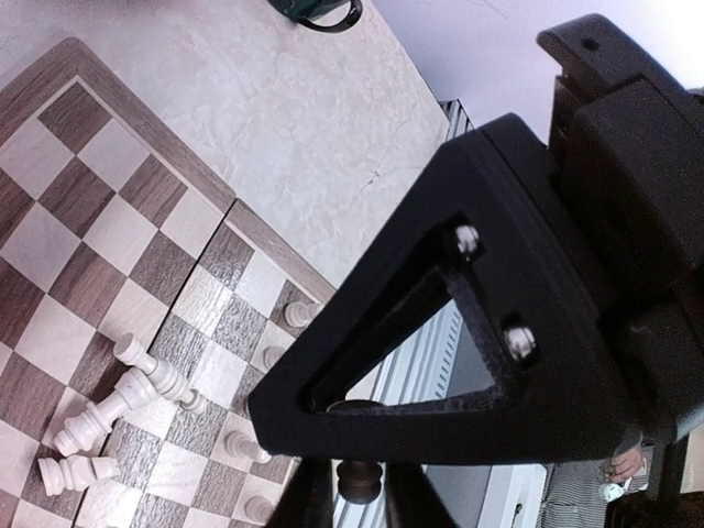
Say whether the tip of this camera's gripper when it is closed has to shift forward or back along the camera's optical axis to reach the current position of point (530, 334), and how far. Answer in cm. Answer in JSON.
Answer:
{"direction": "back", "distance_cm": 4.1}

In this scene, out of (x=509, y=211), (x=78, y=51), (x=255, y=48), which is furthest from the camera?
(x=255, y=48)

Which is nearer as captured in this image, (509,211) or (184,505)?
(509,211)

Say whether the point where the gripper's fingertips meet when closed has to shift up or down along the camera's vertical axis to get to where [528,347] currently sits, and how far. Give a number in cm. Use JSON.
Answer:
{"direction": "up", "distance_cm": 3.8}

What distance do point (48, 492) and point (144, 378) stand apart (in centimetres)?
7.2

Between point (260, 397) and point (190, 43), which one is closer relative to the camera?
point (260, 397)

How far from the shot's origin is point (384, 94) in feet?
1.430

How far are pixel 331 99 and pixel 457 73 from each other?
1.135ft

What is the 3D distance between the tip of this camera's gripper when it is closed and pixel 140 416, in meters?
0.128

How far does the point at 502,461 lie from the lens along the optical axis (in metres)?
0.056

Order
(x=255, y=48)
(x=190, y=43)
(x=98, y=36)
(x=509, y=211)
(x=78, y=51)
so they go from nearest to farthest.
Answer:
(x=509, y=211) < (x=78, y=51) < (x=98, y=36) < (x=190, y=43) < (x=255, y=48)

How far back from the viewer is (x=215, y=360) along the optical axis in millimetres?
201

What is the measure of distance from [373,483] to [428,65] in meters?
0.650

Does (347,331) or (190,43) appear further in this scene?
(190,43)

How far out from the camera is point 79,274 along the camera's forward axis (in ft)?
0.491

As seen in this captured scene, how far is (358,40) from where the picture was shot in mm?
410

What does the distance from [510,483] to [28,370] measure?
1.992ft

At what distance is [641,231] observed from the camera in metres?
0.040

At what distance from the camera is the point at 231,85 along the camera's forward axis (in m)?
0.262

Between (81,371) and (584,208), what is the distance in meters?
0.193

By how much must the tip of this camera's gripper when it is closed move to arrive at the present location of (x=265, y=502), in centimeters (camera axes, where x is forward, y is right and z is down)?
(11.1, -5.5, 9.6)

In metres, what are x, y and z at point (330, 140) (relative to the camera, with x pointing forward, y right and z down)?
(0.344, -0.021, -0.114)

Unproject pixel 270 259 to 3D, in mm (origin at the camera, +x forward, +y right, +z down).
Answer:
(241, -52, -3)

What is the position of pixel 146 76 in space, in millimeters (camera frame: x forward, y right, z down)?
(208, -135, -122)

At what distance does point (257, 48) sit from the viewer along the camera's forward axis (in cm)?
28.7

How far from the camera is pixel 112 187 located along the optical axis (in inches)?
6.57

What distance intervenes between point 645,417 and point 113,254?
0.202 m
